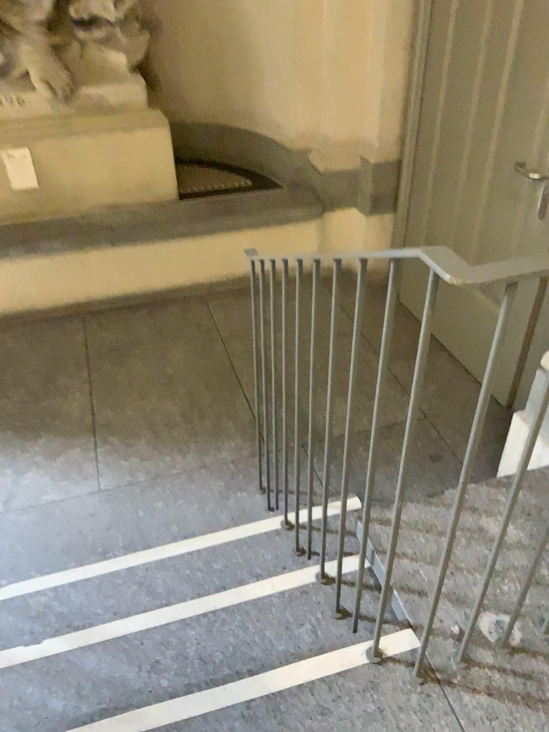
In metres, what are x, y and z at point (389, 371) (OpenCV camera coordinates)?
(0.56, 0.04, 3.02)

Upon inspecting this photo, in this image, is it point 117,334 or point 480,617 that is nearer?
point 480,617

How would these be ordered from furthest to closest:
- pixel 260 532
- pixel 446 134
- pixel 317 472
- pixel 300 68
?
pixel 300 68 > pixel 446 134 > pixel 317 472 > pixel 260 532

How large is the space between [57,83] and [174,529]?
2.39 meters

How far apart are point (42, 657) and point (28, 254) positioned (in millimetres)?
2248

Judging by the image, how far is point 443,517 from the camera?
1742mm

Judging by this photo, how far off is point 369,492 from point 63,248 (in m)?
2.48

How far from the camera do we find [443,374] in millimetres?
2963

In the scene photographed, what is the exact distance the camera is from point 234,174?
3.96 metres

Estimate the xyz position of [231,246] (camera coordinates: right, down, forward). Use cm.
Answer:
(-27, -71, 369)

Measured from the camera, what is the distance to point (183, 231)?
3.40 meters

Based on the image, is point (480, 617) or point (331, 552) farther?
point (331, 552)

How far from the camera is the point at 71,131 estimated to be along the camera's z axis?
322 centimetres

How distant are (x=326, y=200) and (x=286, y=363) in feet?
7.08

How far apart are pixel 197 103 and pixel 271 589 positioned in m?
3.35

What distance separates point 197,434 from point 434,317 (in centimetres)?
135

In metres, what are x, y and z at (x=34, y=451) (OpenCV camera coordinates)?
(-1.04, 0.38, 2.63)

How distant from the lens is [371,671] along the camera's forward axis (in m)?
1.36

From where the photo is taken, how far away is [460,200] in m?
2.80

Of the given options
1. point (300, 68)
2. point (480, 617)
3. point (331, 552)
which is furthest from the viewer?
point (300, 68)

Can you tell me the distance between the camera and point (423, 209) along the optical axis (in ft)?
10.2

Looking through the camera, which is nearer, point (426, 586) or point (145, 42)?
point (426, 586)

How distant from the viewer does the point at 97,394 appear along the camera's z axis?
2.93 metres
